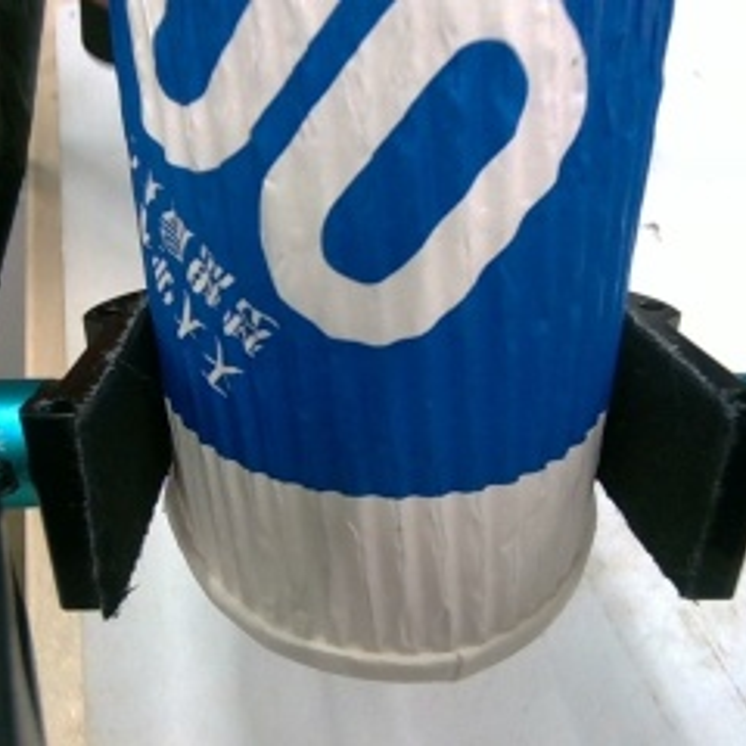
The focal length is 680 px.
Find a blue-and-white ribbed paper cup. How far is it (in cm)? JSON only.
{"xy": [390, 147], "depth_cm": 6.3}
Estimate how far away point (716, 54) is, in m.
0.44
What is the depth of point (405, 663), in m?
0.09
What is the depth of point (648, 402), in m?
0.09
